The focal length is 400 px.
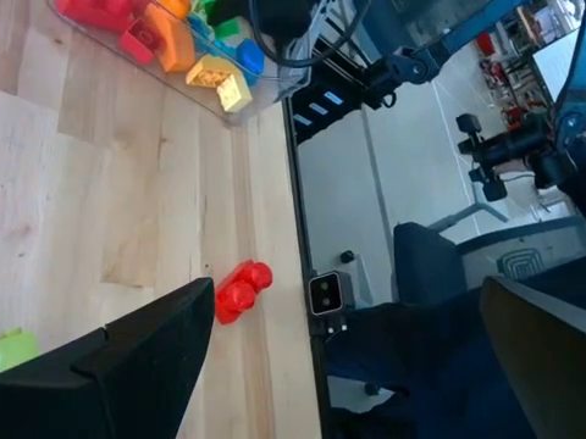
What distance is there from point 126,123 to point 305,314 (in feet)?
0.903

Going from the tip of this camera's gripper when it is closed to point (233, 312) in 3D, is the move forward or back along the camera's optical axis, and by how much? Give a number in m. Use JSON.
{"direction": "forward", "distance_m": 0.257}

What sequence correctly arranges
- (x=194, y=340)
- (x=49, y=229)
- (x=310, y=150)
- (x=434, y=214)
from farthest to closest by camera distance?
1. (x=434, y=214)
2. (x=310, y=150)
3. (x=49, y=229)
4. (x=194, y=340)

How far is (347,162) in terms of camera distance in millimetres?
2340

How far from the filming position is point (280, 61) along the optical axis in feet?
1.682

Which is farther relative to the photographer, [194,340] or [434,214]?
[434,214]

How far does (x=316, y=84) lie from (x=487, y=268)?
3.856ft

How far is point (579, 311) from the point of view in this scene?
0.261ft

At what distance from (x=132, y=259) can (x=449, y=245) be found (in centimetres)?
148.6

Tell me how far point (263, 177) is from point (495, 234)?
4.486 feet

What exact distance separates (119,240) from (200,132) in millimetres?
165

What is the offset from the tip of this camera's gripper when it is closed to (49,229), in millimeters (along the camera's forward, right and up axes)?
(194, -197, 12)

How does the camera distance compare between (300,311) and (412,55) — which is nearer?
(300,311)

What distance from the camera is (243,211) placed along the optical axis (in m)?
0.451

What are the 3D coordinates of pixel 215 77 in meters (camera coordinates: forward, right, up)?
(0.467, -0.090, 0.166)

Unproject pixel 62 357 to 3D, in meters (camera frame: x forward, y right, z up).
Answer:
(0.065, -0.037, -0.022)

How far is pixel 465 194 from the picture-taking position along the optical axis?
141.89 inches

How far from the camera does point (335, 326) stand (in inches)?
17.49

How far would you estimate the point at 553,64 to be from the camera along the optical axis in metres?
4.059

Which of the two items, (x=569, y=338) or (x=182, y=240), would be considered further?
(x=182, y=240)

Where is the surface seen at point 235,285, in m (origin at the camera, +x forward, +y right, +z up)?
(0.366, -0.053, -0.061)

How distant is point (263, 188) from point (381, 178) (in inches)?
85.93

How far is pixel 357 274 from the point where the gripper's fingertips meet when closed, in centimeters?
183.8

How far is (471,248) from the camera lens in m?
1.607

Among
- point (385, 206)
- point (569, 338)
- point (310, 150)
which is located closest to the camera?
point (569, 338)

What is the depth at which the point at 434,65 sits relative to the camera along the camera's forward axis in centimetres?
70.0

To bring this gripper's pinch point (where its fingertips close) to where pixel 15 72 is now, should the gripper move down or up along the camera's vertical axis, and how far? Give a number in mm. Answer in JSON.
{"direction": "up", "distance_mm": 138}
